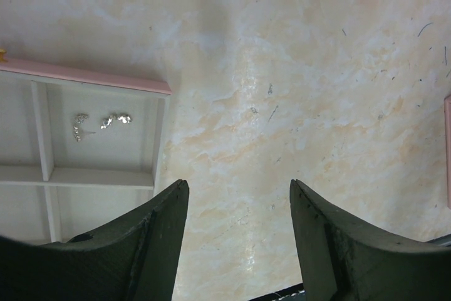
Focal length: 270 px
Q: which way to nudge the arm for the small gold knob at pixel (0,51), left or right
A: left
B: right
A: A
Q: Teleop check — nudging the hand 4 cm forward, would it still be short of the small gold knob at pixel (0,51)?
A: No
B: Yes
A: B
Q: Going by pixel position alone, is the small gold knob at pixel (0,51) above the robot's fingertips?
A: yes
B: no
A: A
